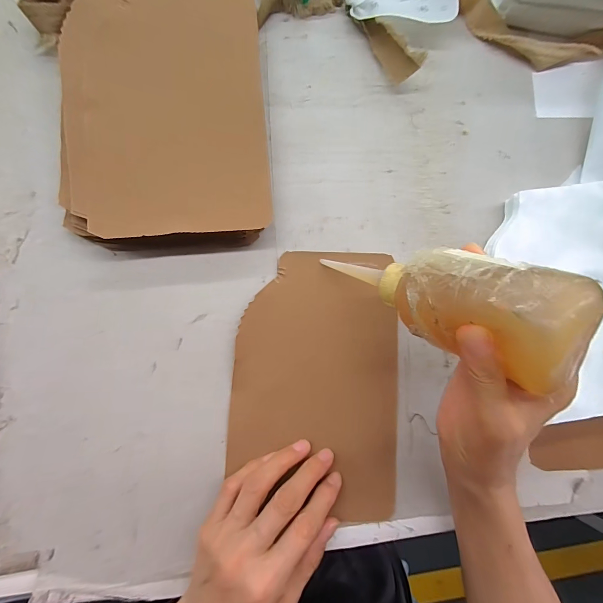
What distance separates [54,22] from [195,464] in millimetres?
375

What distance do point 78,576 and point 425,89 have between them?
49.6cm

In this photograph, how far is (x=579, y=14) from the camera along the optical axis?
30.4cm

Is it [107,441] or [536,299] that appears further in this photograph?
[107,441]

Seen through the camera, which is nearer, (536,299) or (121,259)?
(536,299)

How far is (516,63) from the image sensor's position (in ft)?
1.041

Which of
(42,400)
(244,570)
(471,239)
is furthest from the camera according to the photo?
(471,239)

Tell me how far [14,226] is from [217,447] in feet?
0.791

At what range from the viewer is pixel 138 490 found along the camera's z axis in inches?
10.37

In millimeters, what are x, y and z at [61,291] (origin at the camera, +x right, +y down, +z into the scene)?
(-193, -9, 265)

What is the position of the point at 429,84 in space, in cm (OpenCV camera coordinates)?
(12.3, -20.9, 30.4)

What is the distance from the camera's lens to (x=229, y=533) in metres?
0.230

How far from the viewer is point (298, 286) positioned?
0.280 m

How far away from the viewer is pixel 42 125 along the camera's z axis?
0.275 meters

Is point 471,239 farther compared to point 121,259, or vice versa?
point 471,239

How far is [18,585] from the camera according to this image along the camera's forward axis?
26.0 cm

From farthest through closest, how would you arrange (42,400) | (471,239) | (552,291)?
(471,239)
(42,400)
(552,291)

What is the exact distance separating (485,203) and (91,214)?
340 millimetres

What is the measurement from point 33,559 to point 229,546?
148 millimetres

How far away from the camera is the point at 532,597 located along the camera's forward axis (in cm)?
23.3

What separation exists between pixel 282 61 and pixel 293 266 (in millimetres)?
193

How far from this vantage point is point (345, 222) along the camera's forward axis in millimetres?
291

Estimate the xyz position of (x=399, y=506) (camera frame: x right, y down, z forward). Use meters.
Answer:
(0.081, 0.168, 0.283)
